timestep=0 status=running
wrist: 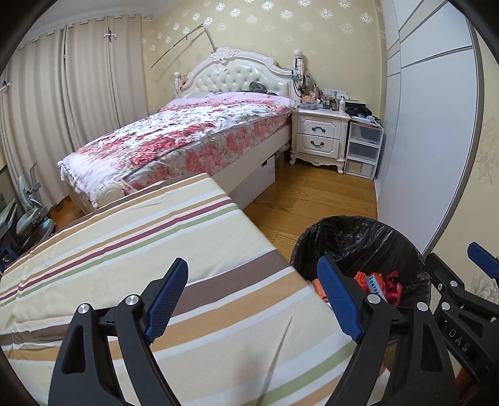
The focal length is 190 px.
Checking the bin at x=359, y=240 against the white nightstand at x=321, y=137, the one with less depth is the bin.
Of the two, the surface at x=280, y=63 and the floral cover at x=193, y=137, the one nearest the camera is the floral cover at x=193, y=137.
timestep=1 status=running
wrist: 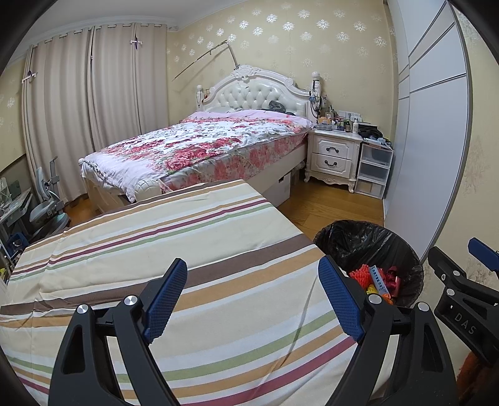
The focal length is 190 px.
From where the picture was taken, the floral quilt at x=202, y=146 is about 85.3 centimetres away.
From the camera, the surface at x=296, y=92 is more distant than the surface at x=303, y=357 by 171.4 centimetres.
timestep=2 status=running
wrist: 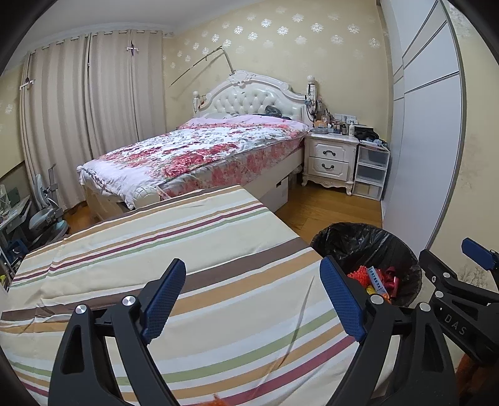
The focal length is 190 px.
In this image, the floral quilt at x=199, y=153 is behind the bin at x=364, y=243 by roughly 44.5 centimetres.
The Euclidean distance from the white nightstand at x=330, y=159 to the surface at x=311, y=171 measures 25.0 centimetres.
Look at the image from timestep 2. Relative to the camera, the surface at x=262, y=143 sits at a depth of 117.0 centimetres.
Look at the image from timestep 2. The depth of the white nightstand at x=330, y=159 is 169.0 centimetres.
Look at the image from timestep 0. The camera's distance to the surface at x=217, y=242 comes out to 24.3 centimetres.
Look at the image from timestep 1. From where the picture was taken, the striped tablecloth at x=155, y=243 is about 30.4 centimetres away.
